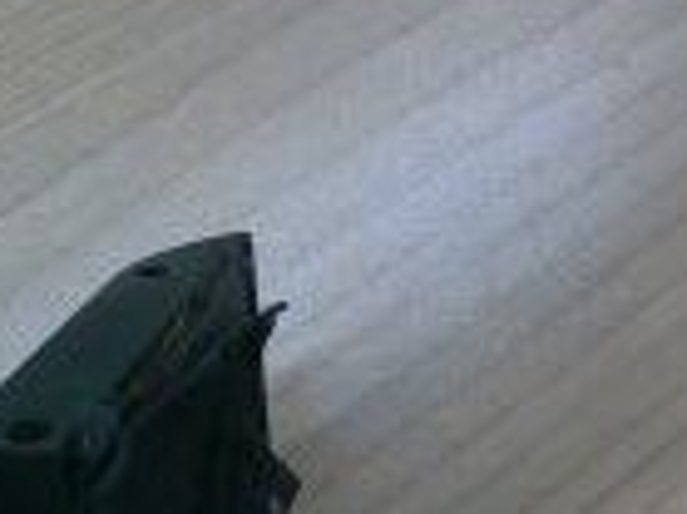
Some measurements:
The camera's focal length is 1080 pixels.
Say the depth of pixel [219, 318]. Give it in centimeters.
8.8 cm
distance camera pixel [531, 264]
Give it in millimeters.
128 mm
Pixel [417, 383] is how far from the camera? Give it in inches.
4.9 in
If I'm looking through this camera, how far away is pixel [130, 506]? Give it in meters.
0.074 m
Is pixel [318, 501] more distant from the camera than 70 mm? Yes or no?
Yes
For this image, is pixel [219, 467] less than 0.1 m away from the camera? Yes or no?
Yes
